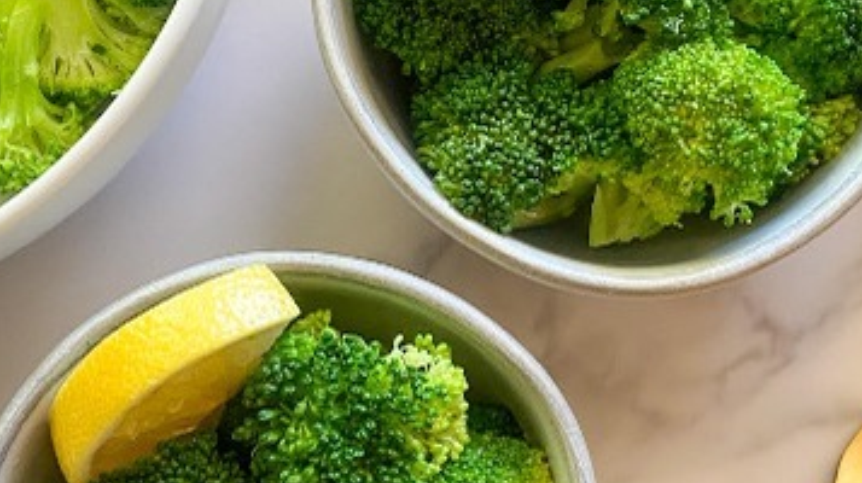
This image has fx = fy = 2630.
(1) Camera distance of the lemon wedge at x=165, y=370?
Solution: 0.483 m
(2) Roughly how long would you say the lemon wedge at x=165, y=370 is?
Solution: 0.052 m
(3) is the lemon wedge at x=165, y=370 over 0.01 m wide
Solution: yes
